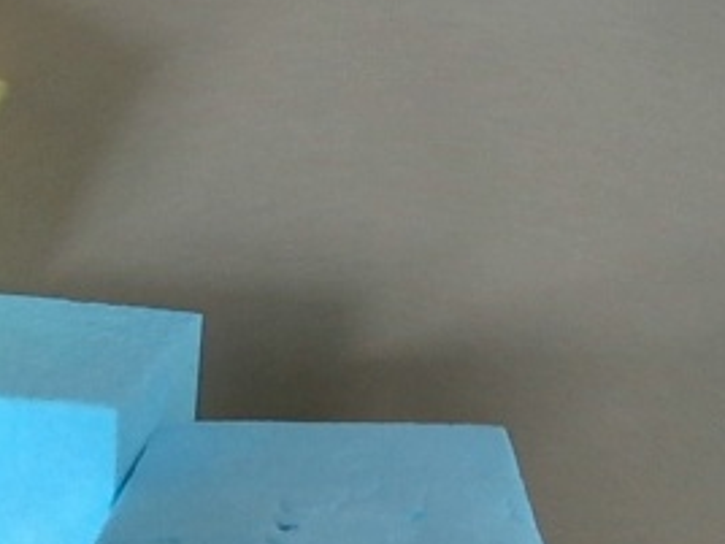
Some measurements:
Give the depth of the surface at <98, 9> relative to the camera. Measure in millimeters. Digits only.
196
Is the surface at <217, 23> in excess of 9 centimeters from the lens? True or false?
true
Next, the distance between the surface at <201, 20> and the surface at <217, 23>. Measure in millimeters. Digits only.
3
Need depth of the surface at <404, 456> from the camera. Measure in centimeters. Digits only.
16.1
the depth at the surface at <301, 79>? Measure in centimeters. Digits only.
19.7
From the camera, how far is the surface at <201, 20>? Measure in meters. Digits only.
0.196
